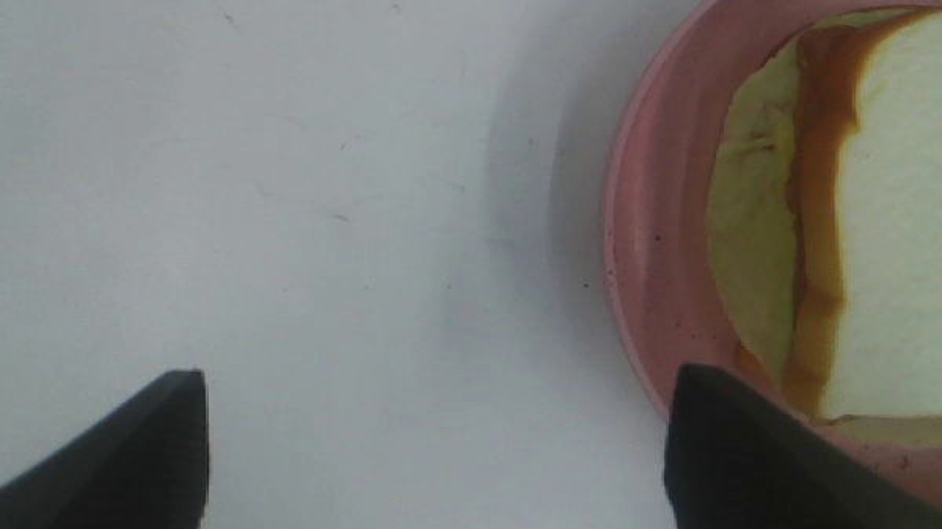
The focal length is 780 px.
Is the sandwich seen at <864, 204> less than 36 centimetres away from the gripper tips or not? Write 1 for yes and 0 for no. 1
